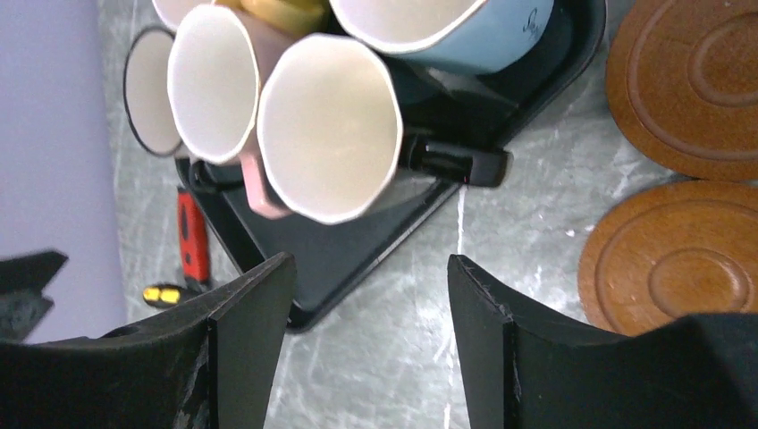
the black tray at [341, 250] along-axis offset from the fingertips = 104 mm
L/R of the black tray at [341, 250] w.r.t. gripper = left
